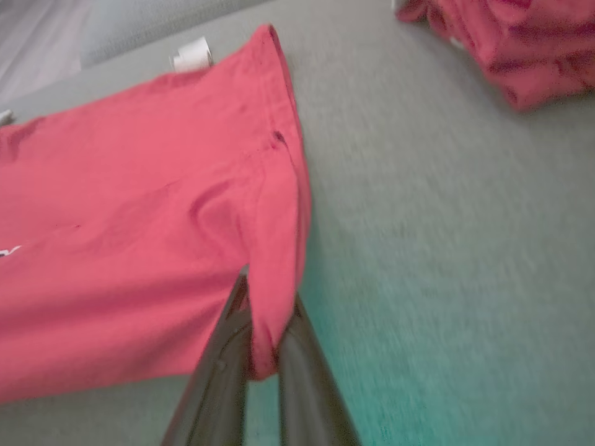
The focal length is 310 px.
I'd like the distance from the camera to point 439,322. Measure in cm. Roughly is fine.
12

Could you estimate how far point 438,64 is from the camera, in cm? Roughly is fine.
20

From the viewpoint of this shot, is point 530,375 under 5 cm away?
No

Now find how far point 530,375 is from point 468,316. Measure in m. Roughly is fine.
0.03

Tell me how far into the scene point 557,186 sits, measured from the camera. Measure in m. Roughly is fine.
0.15

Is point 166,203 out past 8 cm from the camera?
Yes

